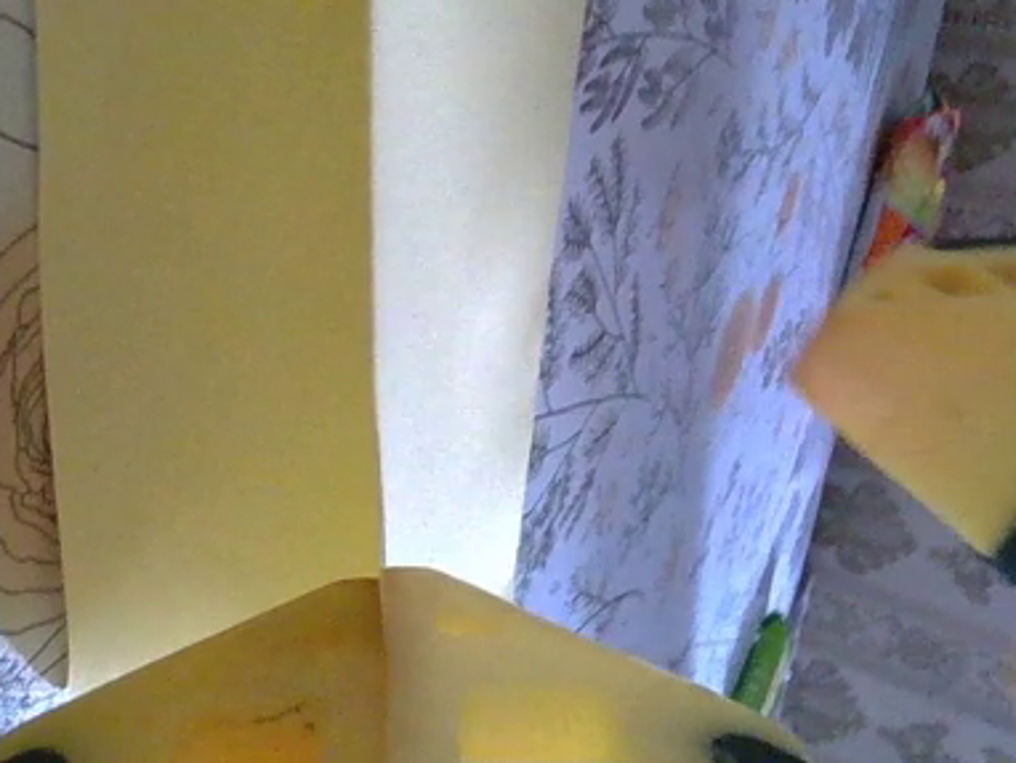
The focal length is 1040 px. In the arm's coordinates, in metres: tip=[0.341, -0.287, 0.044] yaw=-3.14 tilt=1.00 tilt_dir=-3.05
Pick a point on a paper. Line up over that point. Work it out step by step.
Paper: pixel (309, 19)
Where the gripper would land: (255, 566)
Error right in the picture ≈ 0.009 m
Error up in the picture ≈ 0.052 m
Picture right, in the arm's axes = (cos(yaw), sin(yaw)) = (cos(-3.14), sin(-3.14)) = (-1.000, -0.002)
Picture up, in the arm's axes = (-sin(yaw), cos(yaw)) = (0.002, -1.000)
Move = error right · picture right + error up · picture up = 0.009 · (-1.000, -0.002) + 0.052 · (0.002, -1.000) = (-0.009, -0.052) m
New position = tip + move = (0.341, -0.287) + (-0.009, -0.052) = (0.332, -0.339) m
Distance to move = √((-0.009)² + (-0.052)²) = 0.053 m
Already lined up (within 0.02 m)? 0.053 ≥ 0.02, so no
